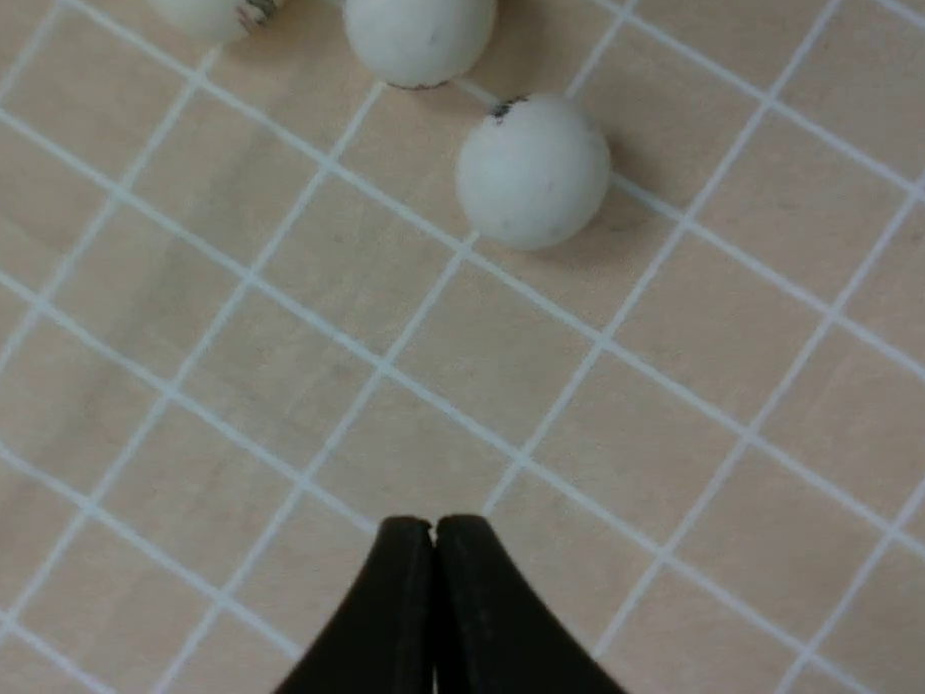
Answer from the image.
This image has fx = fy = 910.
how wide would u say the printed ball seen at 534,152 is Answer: Approx. 3.9 cm.
